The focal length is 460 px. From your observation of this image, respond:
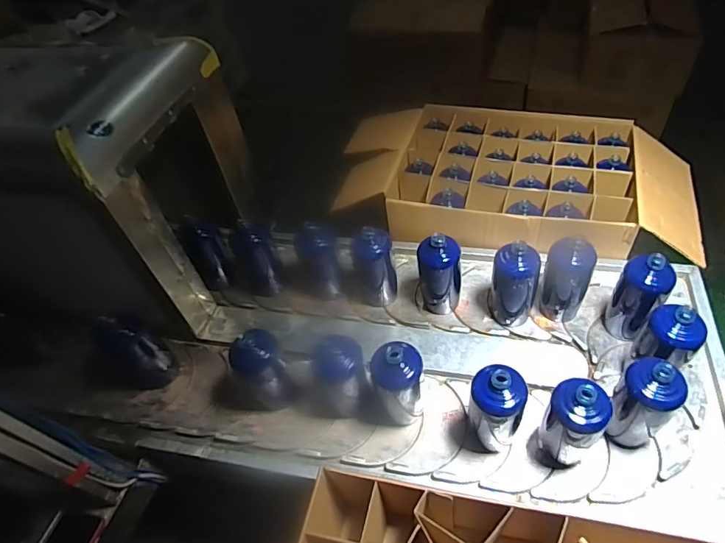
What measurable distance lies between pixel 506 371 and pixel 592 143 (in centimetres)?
73.5

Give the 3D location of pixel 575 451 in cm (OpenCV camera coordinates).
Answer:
(35.0, 29.6, 73.4)

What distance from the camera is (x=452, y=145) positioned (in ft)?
3.801

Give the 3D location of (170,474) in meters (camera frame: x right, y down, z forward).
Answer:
(-0.544, 0.581, 1.371)

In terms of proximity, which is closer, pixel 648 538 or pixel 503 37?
pixel 648 538

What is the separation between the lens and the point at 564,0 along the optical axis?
196.0 centimetres

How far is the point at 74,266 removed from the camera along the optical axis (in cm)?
108.0

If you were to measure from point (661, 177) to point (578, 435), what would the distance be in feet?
2.271

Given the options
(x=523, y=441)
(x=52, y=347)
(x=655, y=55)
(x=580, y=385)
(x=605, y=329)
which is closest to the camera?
(x=580, y=385)

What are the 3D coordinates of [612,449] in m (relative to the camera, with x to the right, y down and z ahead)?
(0.409, 0.292, 0.725)

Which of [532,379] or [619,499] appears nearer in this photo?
[619,499]

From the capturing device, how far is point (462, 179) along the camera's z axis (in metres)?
1.068

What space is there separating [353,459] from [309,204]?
1.505 meters

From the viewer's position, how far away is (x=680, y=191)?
1.013 m

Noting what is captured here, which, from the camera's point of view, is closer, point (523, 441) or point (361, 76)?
point (523, 441)

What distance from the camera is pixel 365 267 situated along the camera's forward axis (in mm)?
929

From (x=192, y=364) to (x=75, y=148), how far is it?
44.5 cm

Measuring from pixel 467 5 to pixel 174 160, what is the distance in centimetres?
130.6

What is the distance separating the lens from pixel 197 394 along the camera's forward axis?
906 mm

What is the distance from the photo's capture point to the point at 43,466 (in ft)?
2.175

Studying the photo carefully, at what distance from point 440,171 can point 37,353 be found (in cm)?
98.9

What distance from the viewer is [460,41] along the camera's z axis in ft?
5.484

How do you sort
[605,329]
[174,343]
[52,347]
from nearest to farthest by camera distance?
[605,329]
[174,343]
[52,347]
